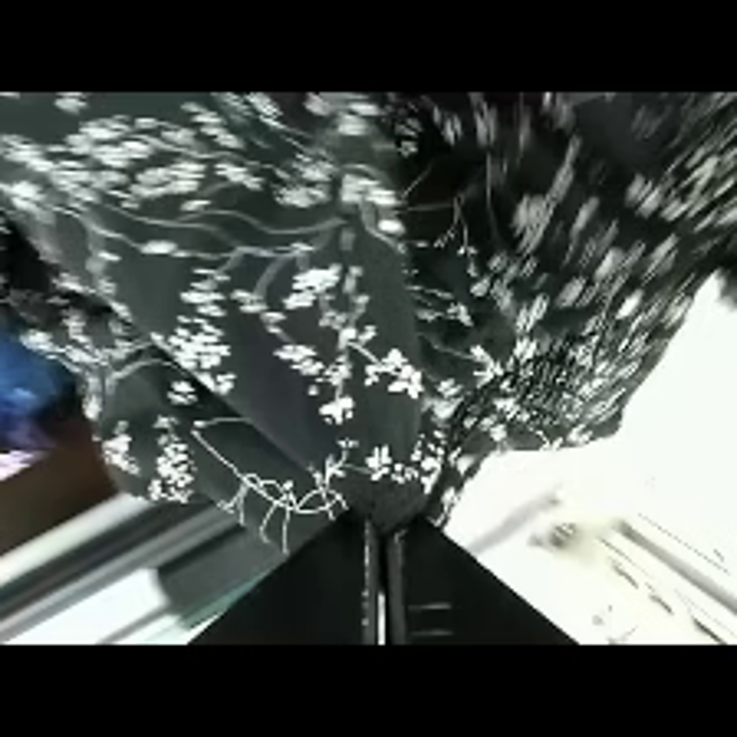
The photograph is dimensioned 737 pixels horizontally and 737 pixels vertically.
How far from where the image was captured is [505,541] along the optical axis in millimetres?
491

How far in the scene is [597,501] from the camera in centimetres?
50.3

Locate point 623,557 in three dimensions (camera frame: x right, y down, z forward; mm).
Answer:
(178, 112, 507)

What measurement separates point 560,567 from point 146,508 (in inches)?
10.32

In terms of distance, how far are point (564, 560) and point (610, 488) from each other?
5.5 cm

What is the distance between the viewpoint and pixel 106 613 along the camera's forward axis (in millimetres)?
441

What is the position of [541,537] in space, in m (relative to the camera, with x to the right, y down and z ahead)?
(0.122, 0.097, 0.496)

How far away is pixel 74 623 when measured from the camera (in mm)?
438

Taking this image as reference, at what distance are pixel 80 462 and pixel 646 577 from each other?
1.155ft

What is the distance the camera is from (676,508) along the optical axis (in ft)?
1.701

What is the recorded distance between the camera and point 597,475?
49.9cm

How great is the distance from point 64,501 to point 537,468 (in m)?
0.279

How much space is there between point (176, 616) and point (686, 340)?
0.350 metres

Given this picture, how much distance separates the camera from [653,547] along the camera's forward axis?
0.507m

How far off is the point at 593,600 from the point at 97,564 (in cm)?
31.4

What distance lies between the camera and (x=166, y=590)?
0.434 m

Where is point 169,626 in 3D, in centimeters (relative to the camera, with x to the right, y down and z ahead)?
(-10.2, 13.8, 44.7)

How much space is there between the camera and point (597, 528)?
0.506 m
